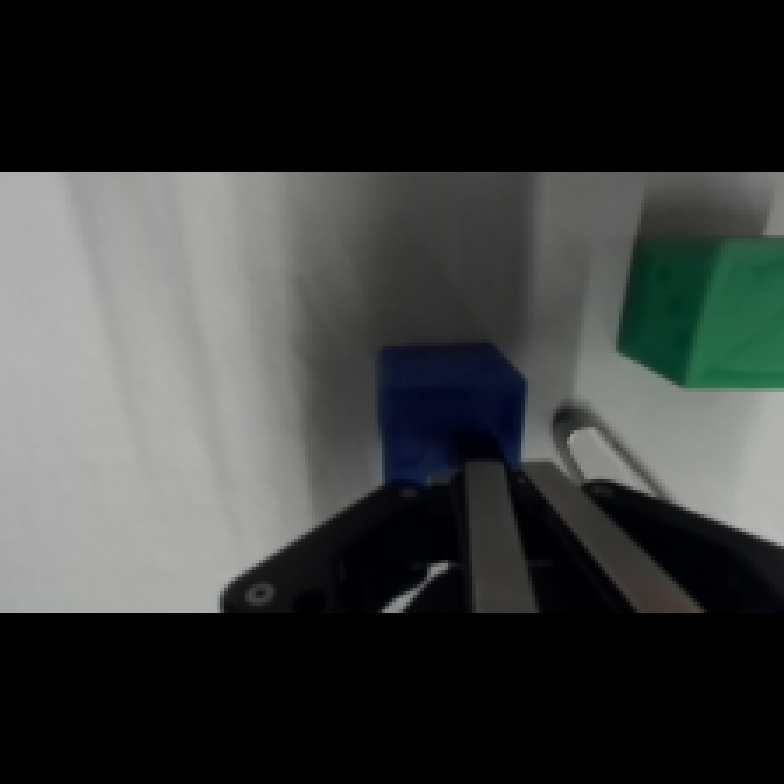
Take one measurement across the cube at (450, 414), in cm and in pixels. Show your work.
Real span ≈ 5.4 cm
Endpoints: (379, 414), (523, 414)
Apparent span = 523 - 379 = 144 px
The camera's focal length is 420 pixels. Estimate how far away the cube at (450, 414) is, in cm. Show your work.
Distance = focal length * real span / apparent span = 420 * 5.4 / 144 = 15.8 cm
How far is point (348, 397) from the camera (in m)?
0.211
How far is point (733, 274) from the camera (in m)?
0.146
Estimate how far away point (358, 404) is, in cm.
21.2
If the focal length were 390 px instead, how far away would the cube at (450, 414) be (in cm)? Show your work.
Distance = focal length * real span / apparent span = 390 * 5.4 / 144 = 14.6 cm
